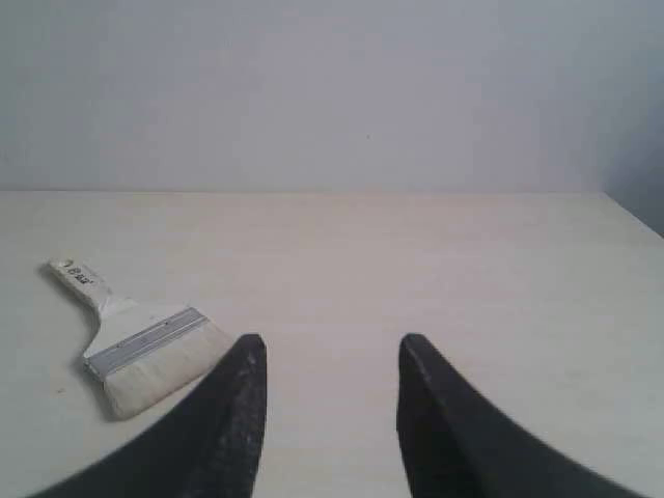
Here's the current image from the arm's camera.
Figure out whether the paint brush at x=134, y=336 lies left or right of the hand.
Left
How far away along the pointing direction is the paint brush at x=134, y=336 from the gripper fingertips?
Approx. 0.264 meters
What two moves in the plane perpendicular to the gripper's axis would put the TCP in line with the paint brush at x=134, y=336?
Left 0.157 meters, down 0.157 meters
